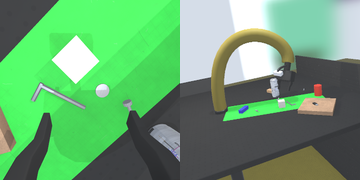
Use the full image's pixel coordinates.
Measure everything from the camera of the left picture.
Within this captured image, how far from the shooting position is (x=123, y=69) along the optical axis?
8.33 inches

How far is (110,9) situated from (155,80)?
13.1cm

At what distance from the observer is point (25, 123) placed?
0.684 feet

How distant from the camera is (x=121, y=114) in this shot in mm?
229

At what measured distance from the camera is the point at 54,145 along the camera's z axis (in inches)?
8.83

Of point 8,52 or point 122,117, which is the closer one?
point 8,52

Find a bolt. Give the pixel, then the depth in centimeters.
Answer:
(127, 104), 21.1 centimeters

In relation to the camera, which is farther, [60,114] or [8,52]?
[60,114]

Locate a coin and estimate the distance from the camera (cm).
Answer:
(102,90), 21.2 cm

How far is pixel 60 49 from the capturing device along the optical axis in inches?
7.52

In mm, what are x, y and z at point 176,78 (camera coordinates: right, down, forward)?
(144, -19, 228)

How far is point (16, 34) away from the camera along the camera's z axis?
0.587 feet

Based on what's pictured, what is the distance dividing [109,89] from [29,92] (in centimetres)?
12.5

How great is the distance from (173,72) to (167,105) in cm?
5.8

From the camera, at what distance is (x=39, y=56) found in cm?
18.9

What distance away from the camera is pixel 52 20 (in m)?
0.181

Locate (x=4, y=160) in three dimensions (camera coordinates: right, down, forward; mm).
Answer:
(-143, 119, 217)

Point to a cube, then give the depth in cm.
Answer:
(75, 59), 15.8 cm

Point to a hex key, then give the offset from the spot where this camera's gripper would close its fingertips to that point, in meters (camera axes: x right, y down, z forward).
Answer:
(56, 93), offset (-0.051, -0.020, 0.076)
